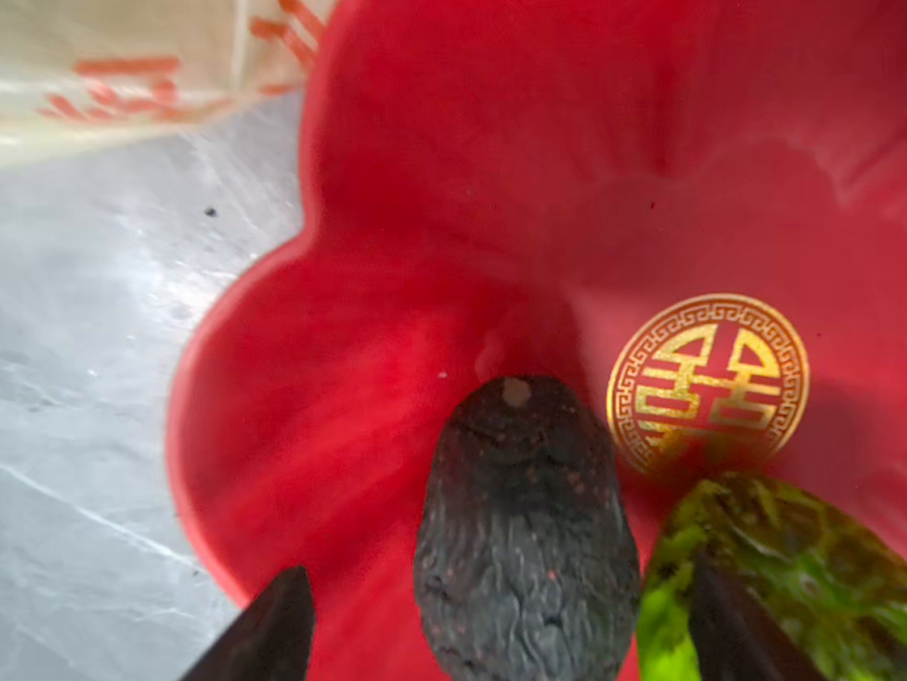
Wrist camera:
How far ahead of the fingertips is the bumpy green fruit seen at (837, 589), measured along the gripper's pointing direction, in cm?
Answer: 2.0cm or so.
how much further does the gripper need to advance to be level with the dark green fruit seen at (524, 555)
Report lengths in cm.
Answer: It's 1.6cm.
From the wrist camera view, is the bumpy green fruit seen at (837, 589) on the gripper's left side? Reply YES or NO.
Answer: NO
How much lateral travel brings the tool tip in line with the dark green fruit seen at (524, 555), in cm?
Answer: Roughly 0.7cm right.
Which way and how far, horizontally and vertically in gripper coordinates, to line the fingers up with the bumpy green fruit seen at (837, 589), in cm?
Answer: It's 7.9cm right and 2.5cm down in the gripper's frame.
